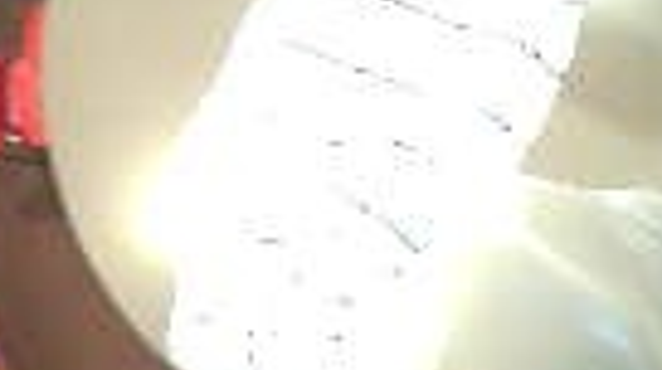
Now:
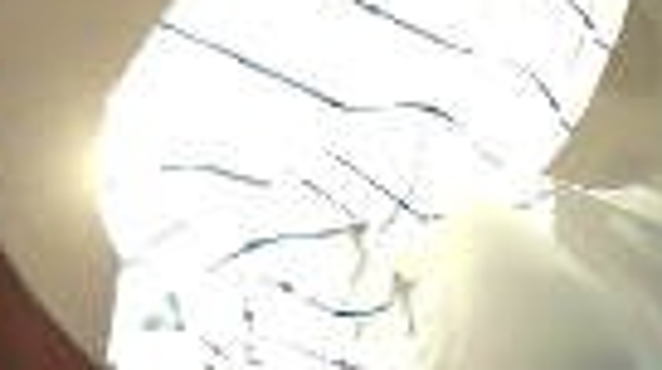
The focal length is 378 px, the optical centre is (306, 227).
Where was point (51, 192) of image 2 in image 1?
[131, 215]
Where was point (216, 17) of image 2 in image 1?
[251, 81]
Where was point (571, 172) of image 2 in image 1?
[538, 183]
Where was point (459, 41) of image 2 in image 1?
[430, 85]
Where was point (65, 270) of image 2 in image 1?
[139, 278]
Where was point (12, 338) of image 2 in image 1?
[83, 362]
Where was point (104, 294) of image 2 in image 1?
[169, 297]
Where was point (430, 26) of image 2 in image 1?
[406, 77]
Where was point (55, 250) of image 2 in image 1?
[132, 262]
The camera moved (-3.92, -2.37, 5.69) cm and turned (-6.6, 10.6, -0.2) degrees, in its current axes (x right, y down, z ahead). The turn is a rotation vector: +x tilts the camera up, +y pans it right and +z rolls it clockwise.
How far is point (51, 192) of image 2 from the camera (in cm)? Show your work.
Match in image 1: (131, 215)
Lens distortion: too large to triangulate
Estimated depth ≈ 25.6 cm
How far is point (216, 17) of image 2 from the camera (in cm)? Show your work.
Match in image 1: (251, 81)
Lens distortion: too large to triangulate
Estimated depth ≈ 18.7 cm
